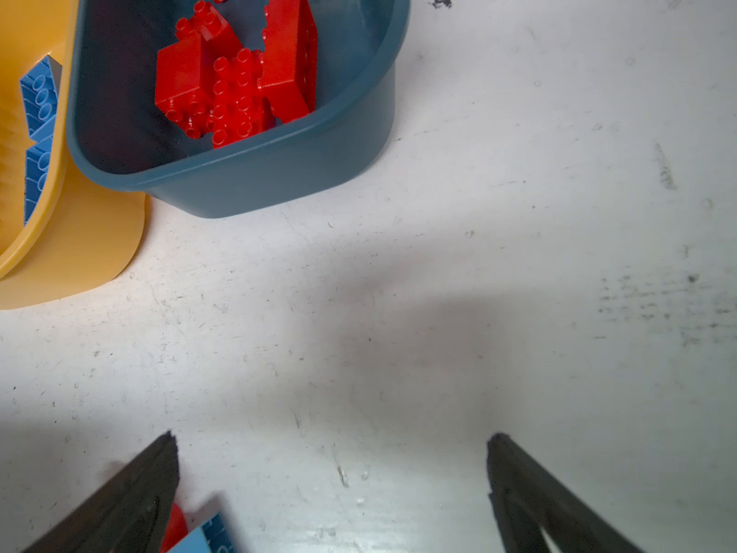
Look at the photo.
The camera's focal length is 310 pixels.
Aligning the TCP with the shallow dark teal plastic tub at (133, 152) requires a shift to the left.
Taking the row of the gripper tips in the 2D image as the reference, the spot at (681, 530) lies below it.
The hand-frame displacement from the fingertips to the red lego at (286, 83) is 22 mm to the left, 97 mm up and 123 mm forward.
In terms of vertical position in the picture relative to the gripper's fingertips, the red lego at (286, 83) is further up.
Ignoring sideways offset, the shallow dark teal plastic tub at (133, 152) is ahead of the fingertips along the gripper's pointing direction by 123 mm.
